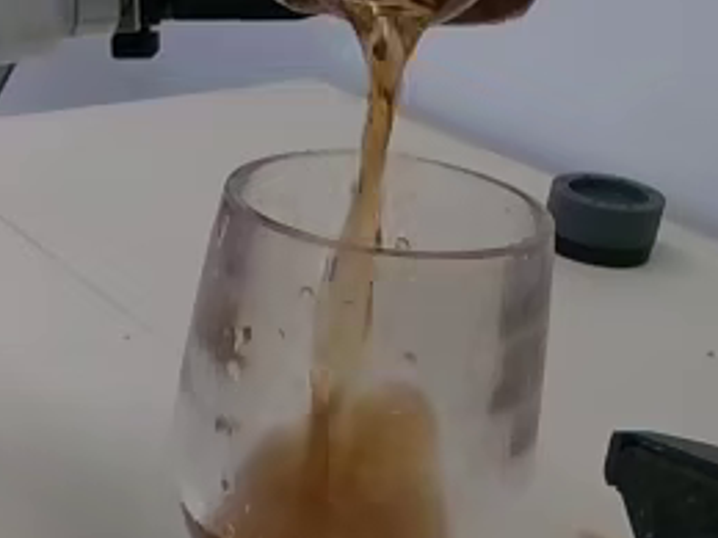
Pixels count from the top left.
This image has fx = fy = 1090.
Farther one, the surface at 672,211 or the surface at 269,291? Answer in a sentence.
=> Of the surface at 672,211 and the surface at 269,291, the more remote from the camera is the surface at 672,211.
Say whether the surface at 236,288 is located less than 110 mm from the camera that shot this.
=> nope
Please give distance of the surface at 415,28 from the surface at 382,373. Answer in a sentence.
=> The real-world distance between the surface at 415,28 and the surface at 382,373 is approximately 62 mm.
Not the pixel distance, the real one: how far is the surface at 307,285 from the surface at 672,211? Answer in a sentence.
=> A string stretched from the surface at 307,285 to the surface at 672,211 would measure 601 mm.
